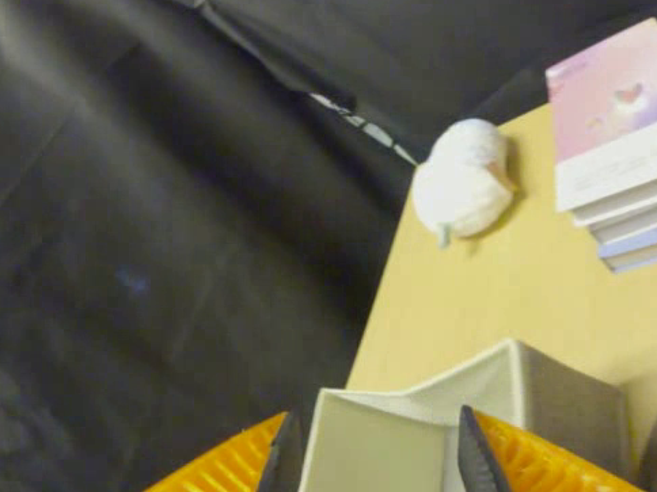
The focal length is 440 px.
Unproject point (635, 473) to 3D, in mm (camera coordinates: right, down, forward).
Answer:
(219, 195, 227)

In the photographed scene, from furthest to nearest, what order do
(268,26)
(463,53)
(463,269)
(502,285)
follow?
(268,26)
(463,53)
(463,269)
(502,285)

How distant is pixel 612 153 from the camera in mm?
315

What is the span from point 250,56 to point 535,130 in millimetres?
623

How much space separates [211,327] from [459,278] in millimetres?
410

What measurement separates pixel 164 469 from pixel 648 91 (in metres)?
0.864

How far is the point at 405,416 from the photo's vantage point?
0.362 meters

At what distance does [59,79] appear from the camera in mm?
687

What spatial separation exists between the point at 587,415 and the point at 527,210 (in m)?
0.363

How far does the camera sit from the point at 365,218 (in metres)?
0.897

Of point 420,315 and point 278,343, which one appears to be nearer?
point 420,315

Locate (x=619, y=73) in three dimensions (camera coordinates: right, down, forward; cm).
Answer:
(29.3, -20.8, 35.4)

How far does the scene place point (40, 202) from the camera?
0.636 meters

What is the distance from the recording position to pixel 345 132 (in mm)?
941

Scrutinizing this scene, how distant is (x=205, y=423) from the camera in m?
0.663

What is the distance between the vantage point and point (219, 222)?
763mm

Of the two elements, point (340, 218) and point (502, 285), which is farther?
point (340, 218)

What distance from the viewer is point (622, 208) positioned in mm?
309

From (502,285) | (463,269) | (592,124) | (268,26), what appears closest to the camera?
(592,124)

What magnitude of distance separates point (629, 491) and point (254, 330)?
2.311 feet

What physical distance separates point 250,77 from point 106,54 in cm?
31.5

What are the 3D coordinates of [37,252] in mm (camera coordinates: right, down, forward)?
(-478, 11, 616)

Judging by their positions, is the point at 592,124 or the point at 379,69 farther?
the point at 379,69
